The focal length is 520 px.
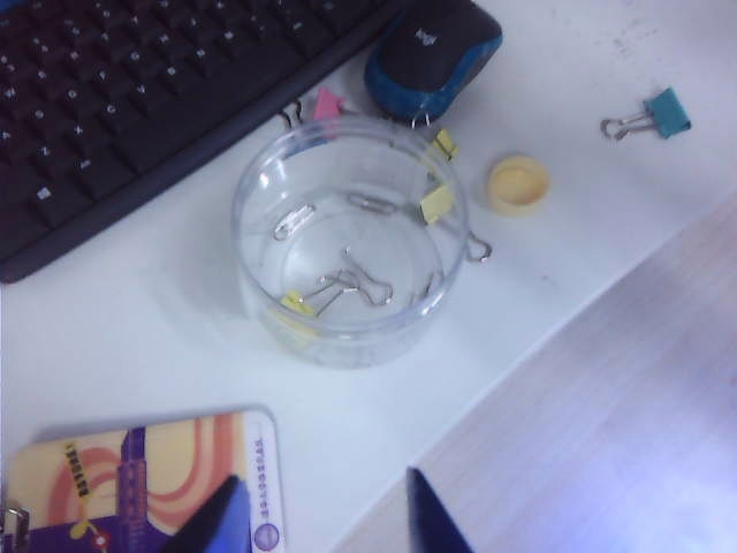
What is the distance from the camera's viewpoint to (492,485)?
296 mm

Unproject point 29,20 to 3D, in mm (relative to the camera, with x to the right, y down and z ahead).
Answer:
(-191, -141, 285)

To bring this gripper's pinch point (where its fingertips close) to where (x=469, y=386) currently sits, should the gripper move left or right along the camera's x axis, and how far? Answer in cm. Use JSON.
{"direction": "right", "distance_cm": 5.4}

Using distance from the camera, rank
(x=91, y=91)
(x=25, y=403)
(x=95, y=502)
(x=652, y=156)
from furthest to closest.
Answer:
(x=652, y=156) → (x=91, y=91) → (x=25, y=403) → (x=95, y=502)

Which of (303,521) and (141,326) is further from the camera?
(141,326)

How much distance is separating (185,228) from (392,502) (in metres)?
0.187

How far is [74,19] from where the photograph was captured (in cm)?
28.9

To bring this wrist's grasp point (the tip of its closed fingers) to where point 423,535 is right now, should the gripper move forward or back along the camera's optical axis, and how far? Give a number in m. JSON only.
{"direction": "back", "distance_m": 0.017}

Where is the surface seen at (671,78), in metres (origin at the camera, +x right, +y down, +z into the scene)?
(0.186, -0.126, 0.333)

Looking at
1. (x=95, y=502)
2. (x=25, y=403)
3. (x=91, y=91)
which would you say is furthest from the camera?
(x=91, y=91)

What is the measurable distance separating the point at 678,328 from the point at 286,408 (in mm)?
252

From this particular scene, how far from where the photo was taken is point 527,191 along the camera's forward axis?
29.1 centimetres

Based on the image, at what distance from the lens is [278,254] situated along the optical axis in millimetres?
276

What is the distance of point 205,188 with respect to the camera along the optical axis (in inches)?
11.38

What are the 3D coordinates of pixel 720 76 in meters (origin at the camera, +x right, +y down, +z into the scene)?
(0.219, -0.129, 0.336)

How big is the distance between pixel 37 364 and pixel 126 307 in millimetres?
47

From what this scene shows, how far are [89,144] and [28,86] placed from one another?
4.8 centimetres

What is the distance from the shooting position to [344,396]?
0.253 m

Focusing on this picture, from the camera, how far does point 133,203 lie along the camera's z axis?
0.269 m

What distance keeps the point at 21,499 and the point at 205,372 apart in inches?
3.49

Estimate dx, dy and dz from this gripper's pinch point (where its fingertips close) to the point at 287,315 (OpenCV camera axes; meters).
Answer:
(-0.025, -0.024, 0.104)

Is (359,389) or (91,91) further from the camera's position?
(91,91)

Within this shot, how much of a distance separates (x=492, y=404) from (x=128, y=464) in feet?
0.640

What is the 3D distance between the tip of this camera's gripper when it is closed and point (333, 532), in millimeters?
156

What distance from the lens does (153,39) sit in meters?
0.291

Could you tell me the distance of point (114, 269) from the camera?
270mm

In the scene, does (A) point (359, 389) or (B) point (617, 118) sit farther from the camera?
(B) point (617, 118)
